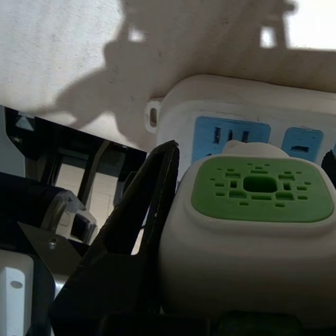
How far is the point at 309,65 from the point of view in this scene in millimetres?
161

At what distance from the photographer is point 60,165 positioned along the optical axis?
0.826m

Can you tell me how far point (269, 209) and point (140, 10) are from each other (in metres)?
0.121

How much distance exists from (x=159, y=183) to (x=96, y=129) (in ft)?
0.381

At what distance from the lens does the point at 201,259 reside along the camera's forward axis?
0.075 m

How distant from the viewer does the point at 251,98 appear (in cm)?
15.2

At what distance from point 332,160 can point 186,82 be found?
0.272 ft

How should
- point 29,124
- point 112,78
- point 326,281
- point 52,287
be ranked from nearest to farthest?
point 326,281, point 112,78, point 52,287, point 29,124

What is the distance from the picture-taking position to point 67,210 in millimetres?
493

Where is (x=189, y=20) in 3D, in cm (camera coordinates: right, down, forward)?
(1.1, -6.9, 15.9)

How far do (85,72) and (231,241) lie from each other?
0.141 meters

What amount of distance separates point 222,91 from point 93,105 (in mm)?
80

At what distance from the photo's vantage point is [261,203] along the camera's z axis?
0.082 m

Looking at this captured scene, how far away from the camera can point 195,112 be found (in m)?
0.153

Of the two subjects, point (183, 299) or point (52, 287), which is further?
point (52, 287)

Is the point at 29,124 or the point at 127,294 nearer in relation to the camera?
the point at 127,294

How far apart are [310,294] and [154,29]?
0.455 ft

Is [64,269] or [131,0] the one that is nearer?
[131,0]

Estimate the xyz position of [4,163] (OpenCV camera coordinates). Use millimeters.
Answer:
(-371, -9, 852)

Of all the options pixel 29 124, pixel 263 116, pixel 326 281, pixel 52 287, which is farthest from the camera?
pixel 29 124

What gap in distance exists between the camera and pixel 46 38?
0.582ft

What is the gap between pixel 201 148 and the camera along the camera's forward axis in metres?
0.162

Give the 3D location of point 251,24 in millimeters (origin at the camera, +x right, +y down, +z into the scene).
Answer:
(39, -67, 155)
